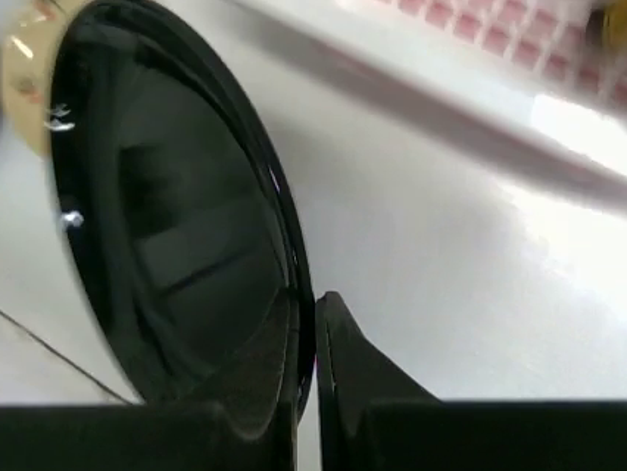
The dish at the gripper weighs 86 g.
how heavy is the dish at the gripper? It weighs 86 g.
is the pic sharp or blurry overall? fairly blurry
What's the z-distance of the rack at pixel [429, 78] from the camera? Round it. approximately 9 inches
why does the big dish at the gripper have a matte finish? It isn't matte, the dish is glossy and shows reflections.
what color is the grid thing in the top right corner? pinkish red
Based on this photo, what's the distance between the rack at pixel [429, 78] and the black plate at pixel [169, 209]? Round it. approximately 5 inches
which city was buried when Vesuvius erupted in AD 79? Pompeii was buried by the eruption, along with nearby Herculaneum.
Compute the norm of the vector from the point at [439, 346] to the point at [114, 8]. Round it. approximately 12 inches
From where this photo was taken, how far away is the black plate at pixel [169, 209]? Round it. approximately 7 inches
